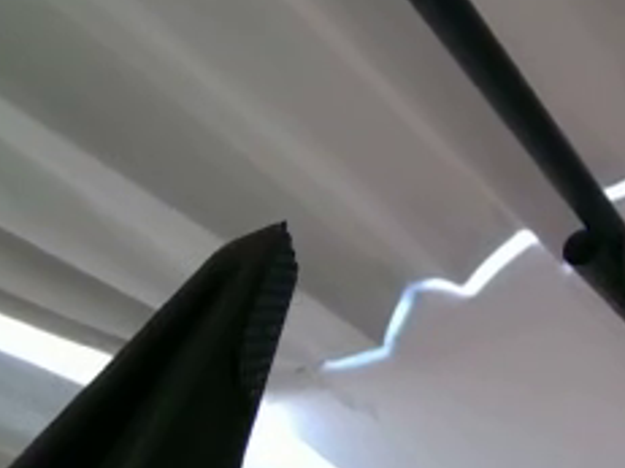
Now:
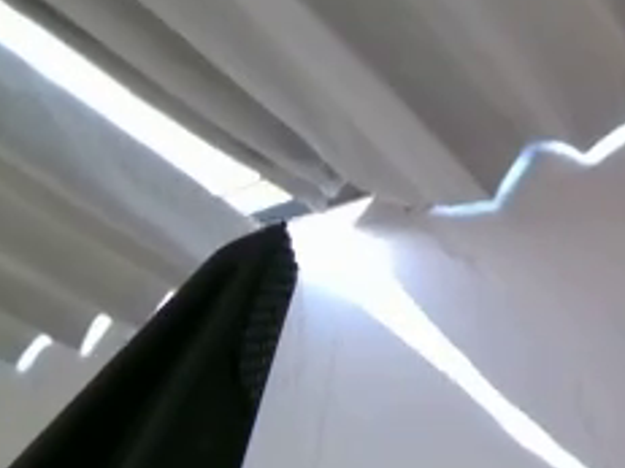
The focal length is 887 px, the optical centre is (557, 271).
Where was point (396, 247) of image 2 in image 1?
[294, 409]
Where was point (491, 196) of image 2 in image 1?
[379, 343]
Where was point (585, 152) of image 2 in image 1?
[463, 285]
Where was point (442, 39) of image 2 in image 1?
[302, 203]
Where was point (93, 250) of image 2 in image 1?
out of view
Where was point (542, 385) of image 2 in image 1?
out of view
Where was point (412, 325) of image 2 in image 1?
out of view
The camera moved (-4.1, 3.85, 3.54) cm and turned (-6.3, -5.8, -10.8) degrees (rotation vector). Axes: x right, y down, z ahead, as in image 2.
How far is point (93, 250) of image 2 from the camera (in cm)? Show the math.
Match in image 1: out of view, so can't triangulate
Estimated depth: about 168.1 cm
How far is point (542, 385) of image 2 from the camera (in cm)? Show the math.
Match in image 1: out of view, so can't triangulate
Estimated depth: about 134.5 cm
